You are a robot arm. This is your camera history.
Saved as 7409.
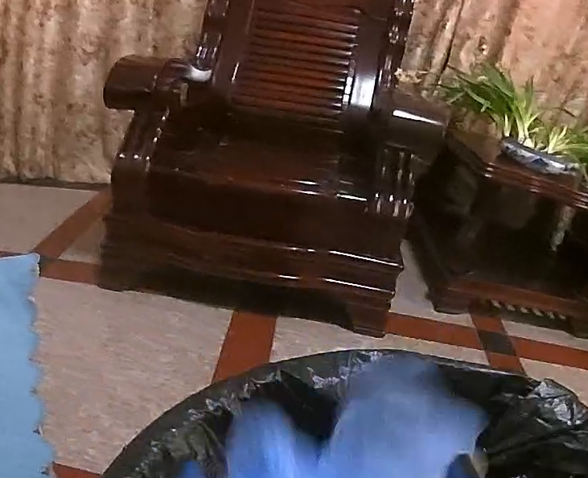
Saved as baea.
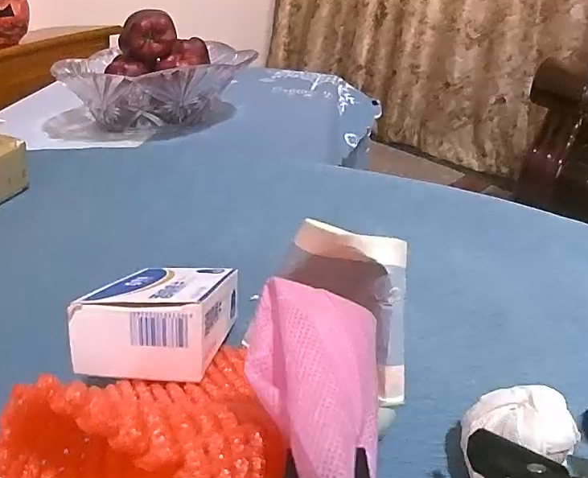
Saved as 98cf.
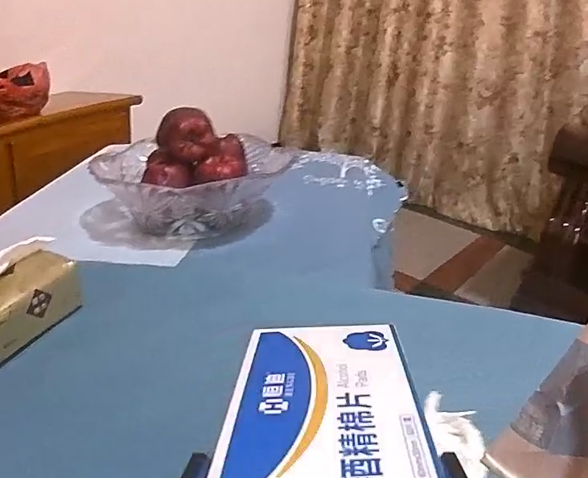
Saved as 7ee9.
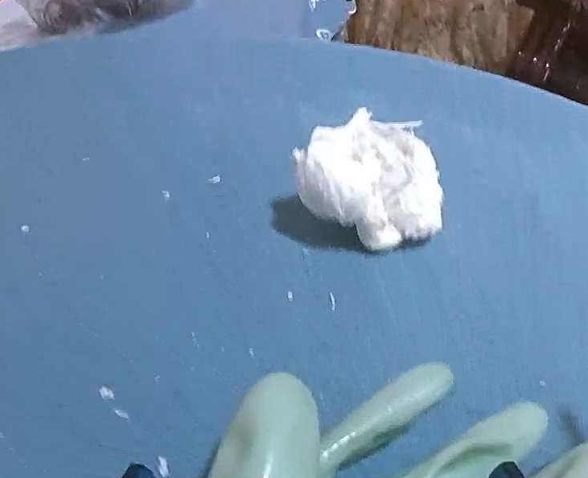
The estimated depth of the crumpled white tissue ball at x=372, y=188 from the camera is 0.6 feet.
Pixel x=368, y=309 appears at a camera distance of 0.6 feet.
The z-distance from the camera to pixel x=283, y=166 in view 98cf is 2.0 feet.
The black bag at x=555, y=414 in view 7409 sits 0.9 feet from the camera.
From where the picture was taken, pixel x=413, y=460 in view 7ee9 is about 0.4 feet away.
